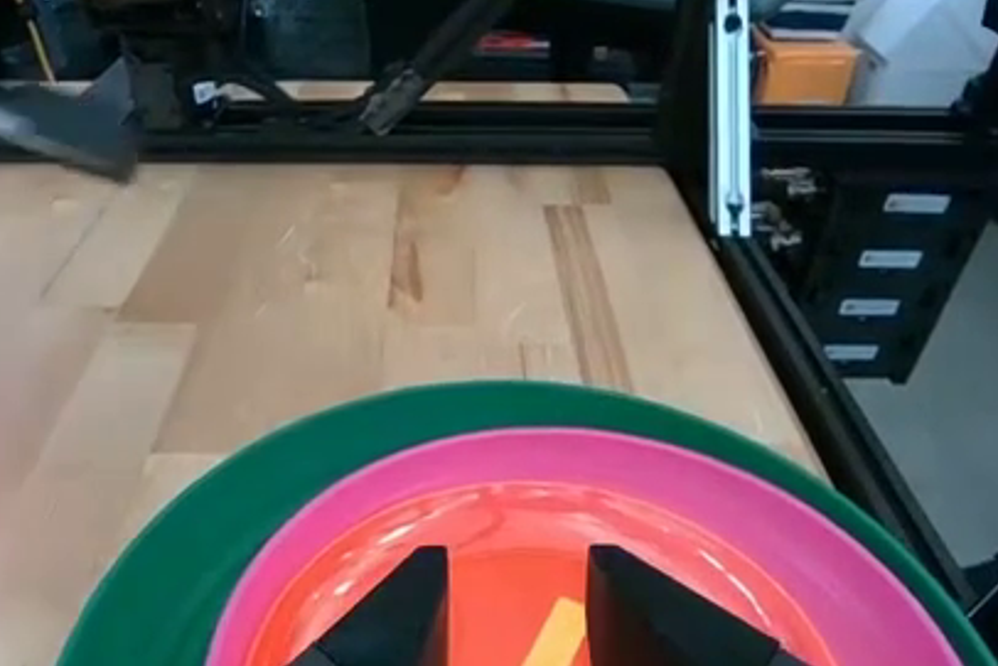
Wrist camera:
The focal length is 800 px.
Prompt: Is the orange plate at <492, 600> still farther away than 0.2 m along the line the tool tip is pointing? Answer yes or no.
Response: no

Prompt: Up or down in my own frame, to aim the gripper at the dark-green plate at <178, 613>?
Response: down

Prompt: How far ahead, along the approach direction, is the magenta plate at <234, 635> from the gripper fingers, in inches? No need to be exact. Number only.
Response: 4

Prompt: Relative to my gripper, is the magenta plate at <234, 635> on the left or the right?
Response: left

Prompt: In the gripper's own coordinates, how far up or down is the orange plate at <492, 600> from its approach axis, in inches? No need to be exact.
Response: down 3

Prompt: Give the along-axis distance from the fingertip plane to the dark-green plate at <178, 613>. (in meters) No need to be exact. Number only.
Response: 0.11

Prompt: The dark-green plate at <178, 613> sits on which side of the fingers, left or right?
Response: left

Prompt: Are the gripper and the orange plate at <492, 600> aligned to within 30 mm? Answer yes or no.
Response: no

